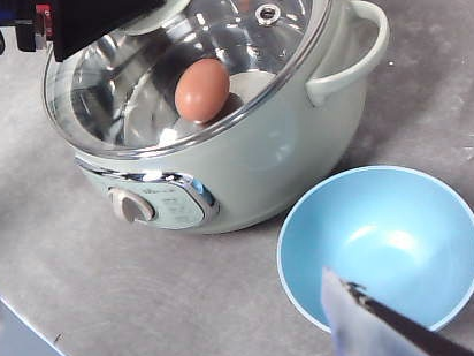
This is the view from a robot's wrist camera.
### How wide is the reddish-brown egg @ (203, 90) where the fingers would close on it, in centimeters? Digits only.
4.4

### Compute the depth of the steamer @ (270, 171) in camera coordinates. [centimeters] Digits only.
35.9

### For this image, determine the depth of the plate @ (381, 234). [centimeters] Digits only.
36.7

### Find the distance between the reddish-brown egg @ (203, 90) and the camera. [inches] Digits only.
16.6

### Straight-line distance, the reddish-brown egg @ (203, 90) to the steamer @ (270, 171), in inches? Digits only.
4.0

